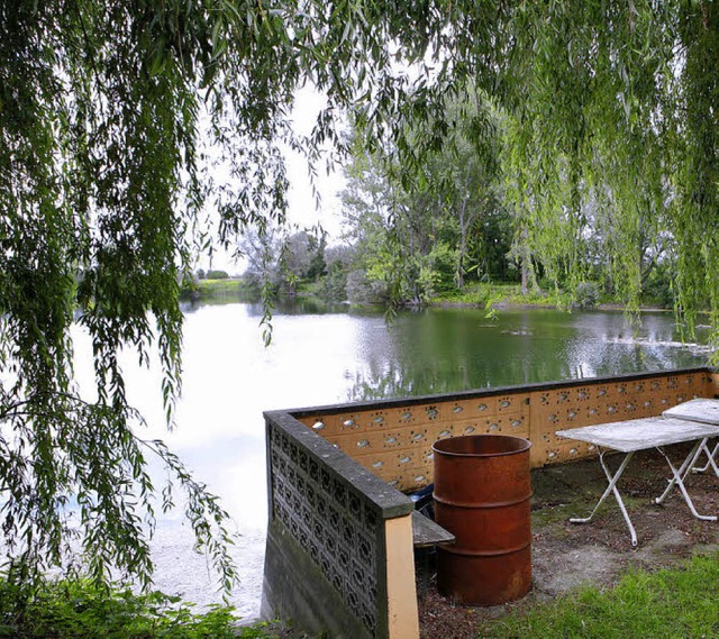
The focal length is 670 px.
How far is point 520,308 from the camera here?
3291cm

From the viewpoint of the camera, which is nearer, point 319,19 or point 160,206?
point 319,19

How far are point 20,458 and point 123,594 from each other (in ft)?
7.73

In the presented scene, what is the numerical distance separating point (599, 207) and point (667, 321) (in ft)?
72.1

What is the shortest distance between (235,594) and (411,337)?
51.8ft

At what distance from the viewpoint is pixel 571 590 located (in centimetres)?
368

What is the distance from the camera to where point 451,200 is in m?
3.22

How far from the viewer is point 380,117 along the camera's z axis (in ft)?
9.55

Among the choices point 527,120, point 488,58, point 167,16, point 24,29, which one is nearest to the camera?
point 167,16

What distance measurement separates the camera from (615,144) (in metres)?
4.16

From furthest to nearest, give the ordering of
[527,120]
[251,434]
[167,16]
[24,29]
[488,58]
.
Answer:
[251,434], [527,120], [488,58], [24,29], [167,16]

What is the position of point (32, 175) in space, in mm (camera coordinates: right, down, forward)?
(-1275, -560, 2607)

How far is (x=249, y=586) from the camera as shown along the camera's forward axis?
282 inches

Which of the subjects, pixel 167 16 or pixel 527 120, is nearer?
pixel 167 16

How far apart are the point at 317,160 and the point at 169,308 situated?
134 centimetres

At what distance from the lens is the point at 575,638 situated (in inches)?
123

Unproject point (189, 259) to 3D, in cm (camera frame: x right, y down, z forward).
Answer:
(-89, -31, 350)

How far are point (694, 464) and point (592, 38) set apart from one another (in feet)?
13.6

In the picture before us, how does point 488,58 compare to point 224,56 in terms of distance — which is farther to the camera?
point 488,58

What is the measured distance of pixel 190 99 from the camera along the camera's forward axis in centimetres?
290

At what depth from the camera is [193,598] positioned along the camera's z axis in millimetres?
7012

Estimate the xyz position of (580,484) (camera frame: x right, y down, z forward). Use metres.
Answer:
(1.82, 1.36, 5.51)

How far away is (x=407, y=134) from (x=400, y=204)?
336mm
